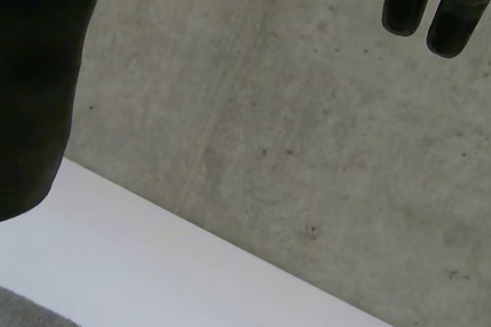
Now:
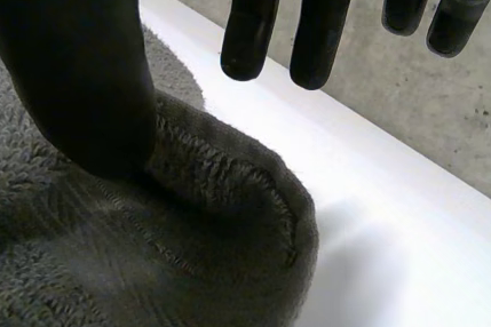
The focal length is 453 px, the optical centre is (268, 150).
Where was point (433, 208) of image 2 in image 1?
[279, 323]
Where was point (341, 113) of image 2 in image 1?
[206, 244]
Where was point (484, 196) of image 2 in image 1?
[322, 291]
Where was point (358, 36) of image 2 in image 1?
[211, 175]
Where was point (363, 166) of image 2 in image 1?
[224, 301]
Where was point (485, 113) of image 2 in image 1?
[313, 229]
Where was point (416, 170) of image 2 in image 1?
[267, 287]
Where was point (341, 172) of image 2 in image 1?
[206, 315]
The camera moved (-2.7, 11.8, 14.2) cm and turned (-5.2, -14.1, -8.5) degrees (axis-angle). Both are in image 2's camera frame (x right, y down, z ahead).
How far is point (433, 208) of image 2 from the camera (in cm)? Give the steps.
In image 1: (279, 323)
Lens distortion: small
With the camera's turn undone = (279, 323) rotated by (5.2, 14.1, 8.5) degrees = (368, 290)
Disparity in y = 290 - 208 = 82 px
Pixels from centre = 290 - 150 = 140 px
Depth = (focal length * move down - pixels from centre * move ahead) / disparity = (453 * 11.8 - 140 * 14.2) / 82 = (5345.4 - 1988) / 82 = 3357.4 / 82 = 40.9 cm
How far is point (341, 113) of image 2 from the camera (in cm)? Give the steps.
In image 1: (206, 244)
Lens distortion: small
With the camera's turn undone = (206, 244) rotated by (5.2, 14.1, 8.5) degrees = (308, 200)
Disparity in y = 200 - 113 = 87 px
Pixels from centre = 200 - 150 = 50 px
Depth = (focal length * move down - pixels from centre * move ahead) / disparity = (453 * 11.8 - 50 * 14.2) / 87 = (5345.4 - 710) / 87 = 4635.4 / 87 = 53.3 cm
